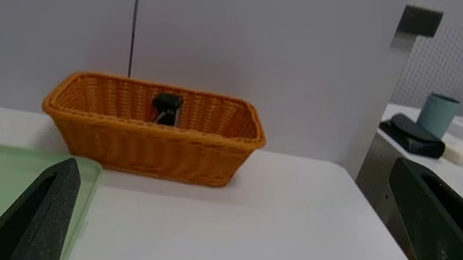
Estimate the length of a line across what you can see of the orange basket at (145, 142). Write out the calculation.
Real size ≈ 27.1 cm
Edge pixels: (42, 109), (257, 149)
Size in pixels = sqrt((257 - 42)^2 + (149 - 109)^2) = 219 px
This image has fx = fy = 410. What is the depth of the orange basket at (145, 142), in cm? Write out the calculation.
Depth = focal length * real size / size in pixels = 410 * 27.1 / 219 = 50.7 cm
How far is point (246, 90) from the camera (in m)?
0.681
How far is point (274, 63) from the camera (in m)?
0.658
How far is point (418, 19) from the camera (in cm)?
64.4
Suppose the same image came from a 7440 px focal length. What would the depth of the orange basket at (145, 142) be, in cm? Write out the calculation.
Depth = focal length * real size / size in pixels = 7440 * 27.1 / 219 = 920.7 cm
